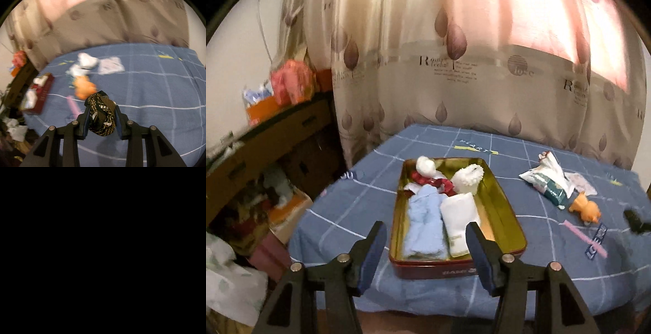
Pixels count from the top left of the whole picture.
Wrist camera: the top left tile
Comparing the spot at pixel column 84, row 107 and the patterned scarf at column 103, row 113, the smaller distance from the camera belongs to the patterned scarf at column 103, row 113.
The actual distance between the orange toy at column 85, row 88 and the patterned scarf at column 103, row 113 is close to 12.2 cm.
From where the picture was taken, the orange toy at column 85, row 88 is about 21.1 cm away.
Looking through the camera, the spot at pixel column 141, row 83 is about 21.1 cm away.
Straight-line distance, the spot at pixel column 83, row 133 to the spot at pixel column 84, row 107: 15.6 cm.
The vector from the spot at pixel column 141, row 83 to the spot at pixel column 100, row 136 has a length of 17.9 cm.
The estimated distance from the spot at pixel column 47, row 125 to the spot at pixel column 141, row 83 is 32.7 cm.
